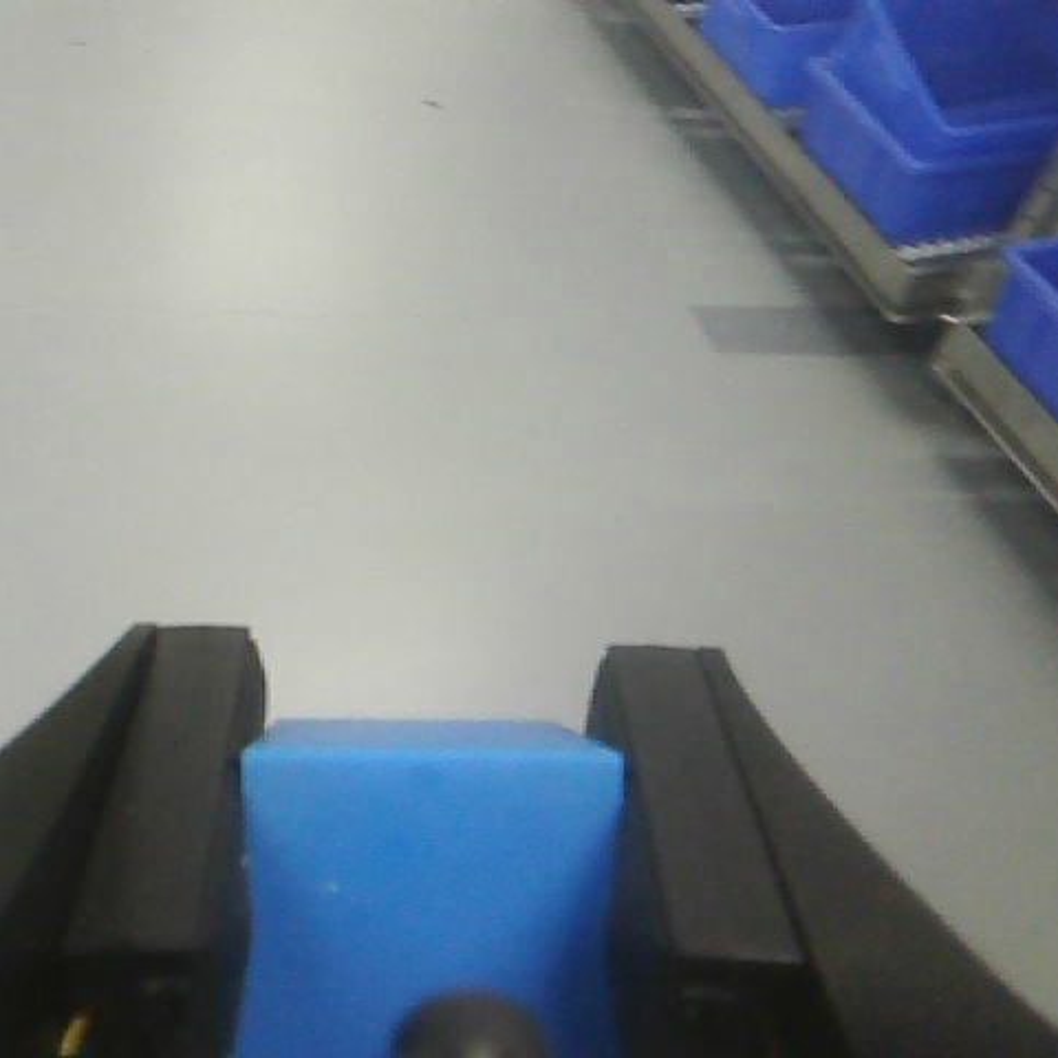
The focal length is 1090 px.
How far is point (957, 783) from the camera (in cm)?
129.8
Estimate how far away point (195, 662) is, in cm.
11.0
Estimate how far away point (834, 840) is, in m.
0.089
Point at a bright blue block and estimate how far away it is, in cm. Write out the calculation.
Pixel: (433, 858)
Edge pixels: (428, 997), (432, 724)
Span in the image = sqrt((432 - 428)^2 + (997 - 724)^2) = 273 px
Actual span ≈ 2.5 cm
Distance = focal length * actual span / span in the image = 1090 * 2.5 / 273 = 10.0 cm
